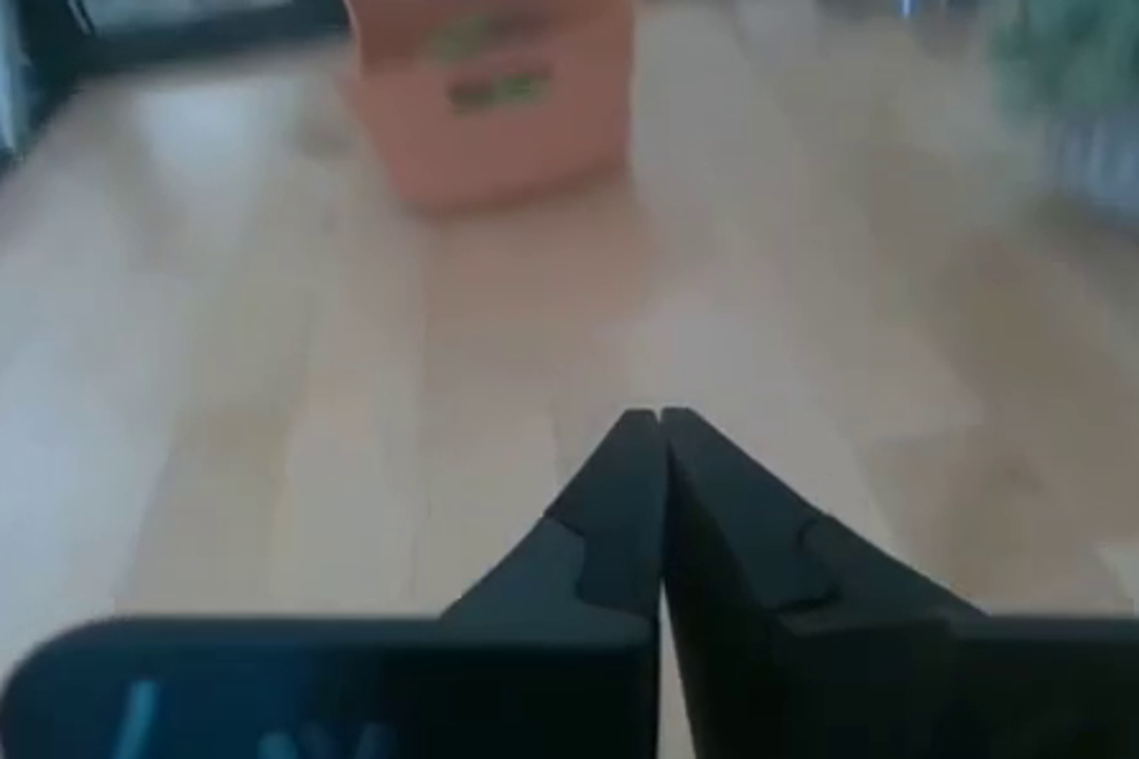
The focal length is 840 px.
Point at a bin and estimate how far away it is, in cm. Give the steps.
Location: (487, 70)
Opposite edges: (346, 97), (633, 39)
Apparent span = sqrt((633 - 346)**2 + (97 - 39)**2) = 293 px
Actual span ~ 12.7 cm
Distance from the camera = focal length * actual span / apparent span = 840 * 12.7 / 293 = 36.4 cm
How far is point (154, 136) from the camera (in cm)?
53.5
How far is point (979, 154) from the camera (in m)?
0.387
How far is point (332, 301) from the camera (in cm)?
36.3
